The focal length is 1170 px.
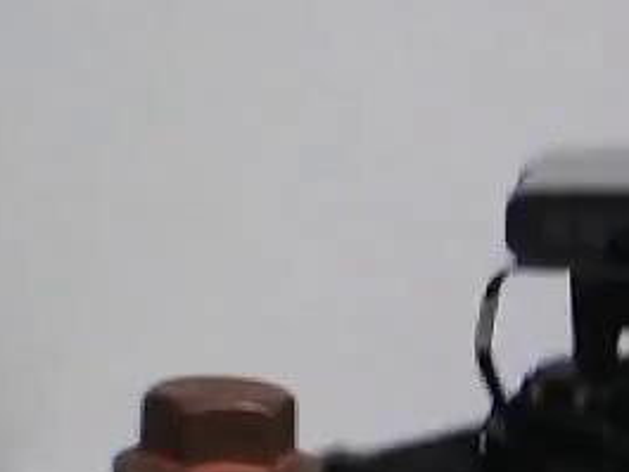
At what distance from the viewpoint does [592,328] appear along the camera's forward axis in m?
0.318

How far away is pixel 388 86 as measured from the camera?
0.668 metres

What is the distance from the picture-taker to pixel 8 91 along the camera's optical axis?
749 mm

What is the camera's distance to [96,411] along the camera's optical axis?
75.9 centimetres

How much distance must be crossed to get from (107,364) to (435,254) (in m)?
0.228

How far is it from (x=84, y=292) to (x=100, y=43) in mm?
161

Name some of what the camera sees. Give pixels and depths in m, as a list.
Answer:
- rusty bolt (217, 439): 0.108 m

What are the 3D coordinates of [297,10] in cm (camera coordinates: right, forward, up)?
(-1.0, 67.9, 13.0)

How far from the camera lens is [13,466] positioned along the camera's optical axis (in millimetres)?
786

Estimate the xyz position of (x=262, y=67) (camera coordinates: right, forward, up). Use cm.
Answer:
(-3.1, 69.1, 9.9)

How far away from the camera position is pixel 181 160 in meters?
0.716

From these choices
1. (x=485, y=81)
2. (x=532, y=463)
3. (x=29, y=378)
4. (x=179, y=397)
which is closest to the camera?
(x=179, y=397)

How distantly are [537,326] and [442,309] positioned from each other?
5.3cm

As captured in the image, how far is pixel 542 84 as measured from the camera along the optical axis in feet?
2.118

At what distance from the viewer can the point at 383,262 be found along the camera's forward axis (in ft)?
2.239

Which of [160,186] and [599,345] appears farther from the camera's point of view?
[160,186]

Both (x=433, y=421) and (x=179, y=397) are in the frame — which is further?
(x=433, y=421)

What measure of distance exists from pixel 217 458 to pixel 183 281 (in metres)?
0.622
